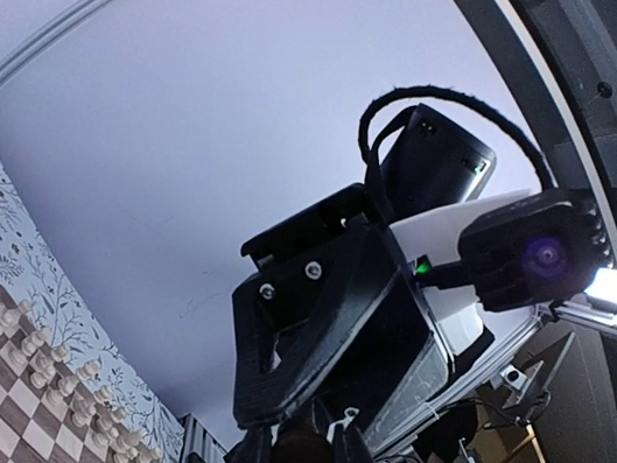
Input: Which is nearer in depth, point (139, 232) or point (531, 360)?
Output: point (139, 232)
Input: Could you tell me how far apart point (538, 126) and point (327, 114) really are? (in inches) A rough figure will do.
Output: around 92 inches
Input: Is point (214, 237) nearer the camera than point (525, 89) is?
Output: yes
Input: What's the depth to point (538, 126)? (in inches) A rough figure will do.
Output: around 93 inches
Input: Please report the distance between the lens and point (545, 299). (in inches) A rough figure will do.
Output: around 5 inches
Input: Guess how far point (327, 114) is from the lens. (in inches) A rough figure will do.
Output: around 27 inches
